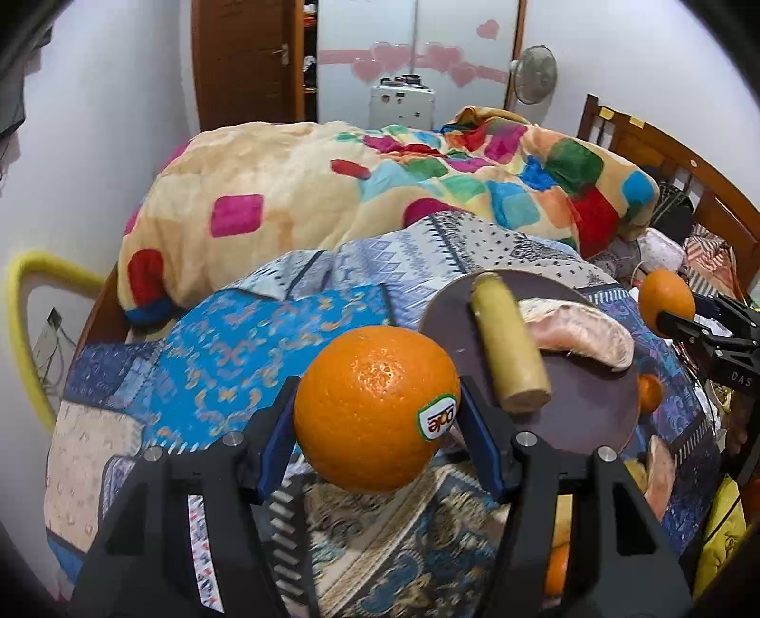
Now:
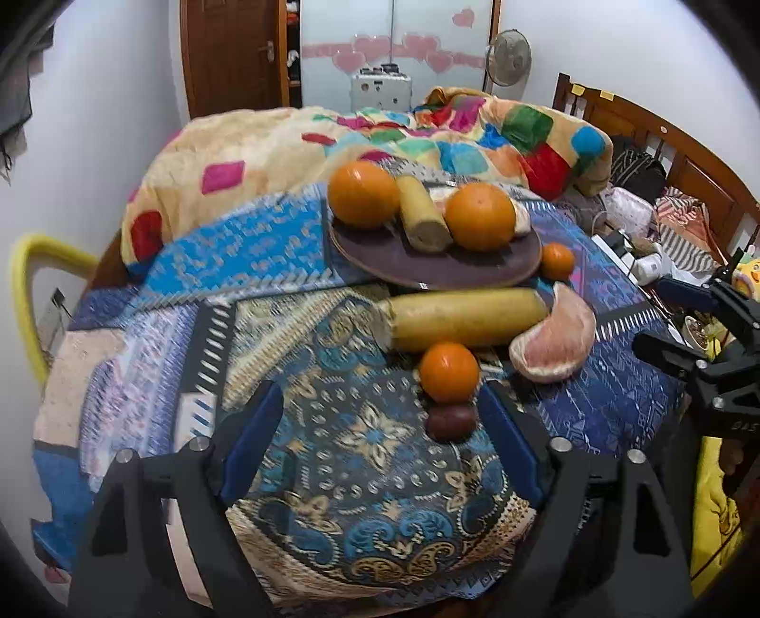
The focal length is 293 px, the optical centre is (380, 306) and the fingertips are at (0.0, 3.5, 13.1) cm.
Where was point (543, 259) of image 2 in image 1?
[641, 407]
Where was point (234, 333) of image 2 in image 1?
[310, 533]
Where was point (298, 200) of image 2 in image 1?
[347, 286]
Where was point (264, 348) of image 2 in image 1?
[358, 556]
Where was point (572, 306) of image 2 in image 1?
[662, 465]
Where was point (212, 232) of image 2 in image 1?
[234, 335]
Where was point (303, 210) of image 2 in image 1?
[358, 308]
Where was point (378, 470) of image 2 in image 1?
out of view
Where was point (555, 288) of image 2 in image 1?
[653, 447]
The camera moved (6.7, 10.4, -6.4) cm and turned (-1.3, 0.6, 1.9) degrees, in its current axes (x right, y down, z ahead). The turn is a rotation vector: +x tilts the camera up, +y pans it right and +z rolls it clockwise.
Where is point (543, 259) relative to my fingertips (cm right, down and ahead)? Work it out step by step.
Same point in image 1: (641, 407)
Lens distortion: too large to triangulate
Depth by eye ~ 22.8 cm
Right of the camera ~ 14.4 cm
Down from the camera ~ -4.1 cm
Offset = (right, down, depth) - fingertips = (14.4, -4.1, 22.8) - (0.0, 3.5, 13.1) = (14.4, -7.6, 9.7) cm
Would closing now pinch that exact spot? no
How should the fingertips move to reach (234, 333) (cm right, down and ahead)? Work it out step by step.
Same point in image 1: (310, 533)
Lens distortion: too large to triangulate
Depth by eye ~ 19.0 cm
Right of the camera ~ -10.4 cm
Down from the camera ~ 1.9 cm
Offset = (right, down, depth) - fingertips = (-10.4, 1.9, 19.0) - (0.0, 3.5, 13.1) = (-10.4, -1.6, 5.9) cm
Would closing now pinch that exact spot? no
